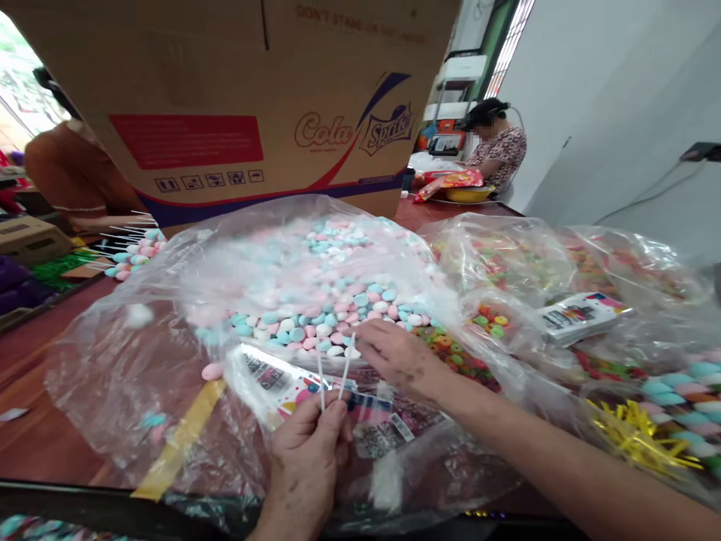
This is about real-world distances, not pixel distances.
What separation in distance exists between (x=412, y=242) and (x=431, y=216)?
1.546 feet

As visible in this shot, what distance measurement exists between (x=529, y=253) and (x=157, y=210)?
724 mm

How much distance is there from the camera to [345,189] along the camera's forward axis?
0.66 m

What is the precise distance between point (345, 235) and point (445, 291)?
27.0 cm

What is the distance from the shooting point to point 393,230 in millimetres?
583

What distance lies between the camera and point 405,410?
0.29m

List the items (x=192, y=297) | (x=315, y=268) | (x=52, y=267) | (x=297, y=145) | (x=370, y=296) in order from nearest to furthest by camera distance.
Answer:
(x=192, y=297) < (x=370, y=296) < (x=315, y=268) < (x=297, y=145) < (x=52, y=267)

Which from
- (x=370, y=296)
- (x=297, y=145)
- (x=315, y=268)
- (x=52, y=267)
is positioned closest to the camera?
(x=370, y=296)

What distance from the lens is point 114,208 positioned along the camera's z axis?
0.73 metres

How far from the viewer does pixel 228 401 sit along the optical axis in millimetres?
285

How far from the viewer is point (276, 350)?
0.34 m

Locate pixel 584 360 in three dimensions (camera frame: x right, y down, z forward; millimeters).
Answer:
(324, 173, 368)

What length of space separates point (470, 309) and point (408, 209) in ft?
2.63

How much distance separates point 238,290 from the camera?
0.41m

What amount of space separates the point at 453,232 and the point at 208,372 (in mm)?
489

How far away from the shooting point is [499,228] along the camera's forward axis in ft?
1.63

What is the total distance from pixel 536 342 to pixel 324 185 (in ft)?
1.95

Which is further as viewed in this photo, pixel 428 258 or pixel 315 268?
pixel 428 258

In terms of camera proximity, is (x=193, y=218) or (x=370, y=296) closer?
(x=370, y=296)

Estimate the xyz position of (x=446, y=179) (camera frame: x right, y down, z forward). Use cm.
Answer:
(37.7, -53.5, 107.5)

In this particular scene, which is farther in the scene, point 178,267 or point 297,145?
point 297,145

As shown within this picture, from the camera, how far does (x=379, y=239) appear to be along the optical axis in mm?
543

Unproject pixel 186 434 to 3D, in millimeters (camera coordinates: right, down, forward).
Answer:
(-183, 228, 236)
